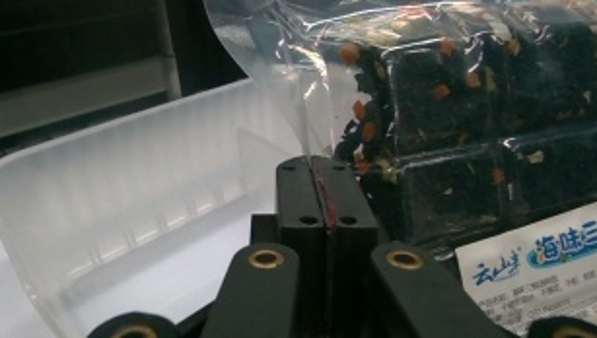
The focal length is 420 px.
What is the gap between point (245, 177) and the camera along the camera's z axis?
13.34 inches

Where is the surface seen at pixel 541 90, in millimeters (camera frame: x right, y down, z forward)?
(86, -28, 156)

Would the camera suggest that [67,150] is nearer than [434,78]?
No

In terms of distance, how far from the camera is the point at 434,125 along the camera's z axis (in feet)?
0.470

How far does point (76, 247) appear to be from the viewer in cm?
26.5

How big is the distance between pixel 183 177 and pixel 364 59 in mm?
205

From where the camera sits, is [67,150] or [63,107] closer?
[67,150]

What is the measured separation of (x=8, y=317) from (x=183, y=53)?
5.402ft

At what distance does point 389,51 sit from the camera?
0.134 metres

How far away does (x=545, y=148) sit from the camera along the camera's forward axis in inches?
6.15

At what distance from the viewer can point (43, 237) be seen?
0.811 feet

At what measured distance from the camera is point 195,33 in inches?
68.63

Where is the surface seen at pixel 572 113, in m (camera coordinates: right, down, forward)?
(0.099, -0.020, 0.160)

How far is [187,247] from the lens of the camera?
29.3 centimetres

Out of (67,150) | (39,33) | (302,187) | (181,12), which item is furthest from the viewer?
(181,12)

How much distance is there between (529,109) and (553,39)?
27mm

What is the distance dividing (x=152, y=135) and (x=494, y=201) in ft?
0.702

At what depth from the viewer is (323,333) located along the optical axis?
8.6cm

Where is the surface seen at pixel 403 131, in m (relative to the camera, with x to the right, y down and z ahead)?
(0.033, -0.012, 0.137)

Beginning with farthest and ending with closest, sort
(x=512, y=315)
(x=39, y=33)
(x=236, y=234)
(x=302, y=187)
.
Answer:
(x=39, y=33) > (x=236, y=234) > (x=512, y=315) > (x=302, y=187)

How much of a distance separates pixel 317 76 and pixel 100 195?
19.3 cm

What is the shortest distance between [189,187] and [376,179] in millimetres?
207

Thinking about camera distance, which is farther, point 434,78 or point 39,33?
point 39,33
